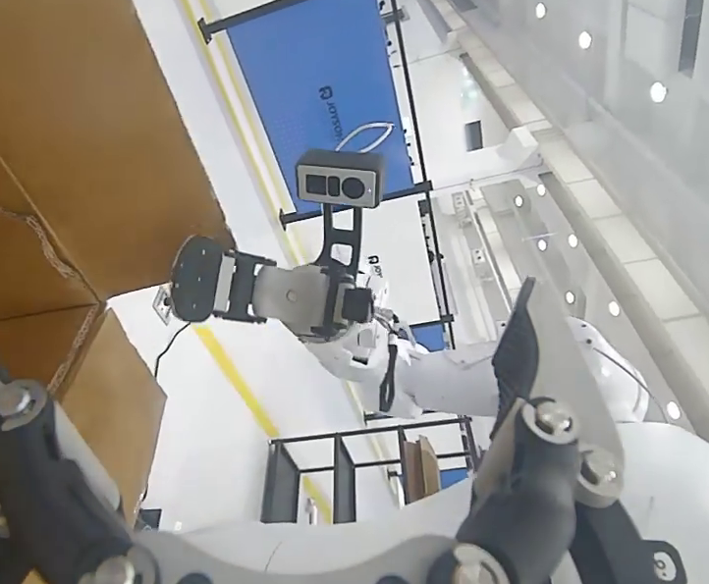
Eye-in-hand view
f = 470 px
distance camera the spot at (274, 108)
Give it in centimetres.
About 289.8 centimetres
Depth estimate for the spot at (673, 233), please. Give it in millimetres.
About 5983 millimetres
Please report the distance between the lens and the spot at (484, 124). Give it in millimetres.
About 7395 millimetres
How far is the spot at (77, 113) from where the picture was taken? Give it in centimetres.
About 25.4 centimetres
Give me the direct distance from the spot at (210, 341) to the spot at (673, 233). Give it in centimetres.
About 597.4 centimetres
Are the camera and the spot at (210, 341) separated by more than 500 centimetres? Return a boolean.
False
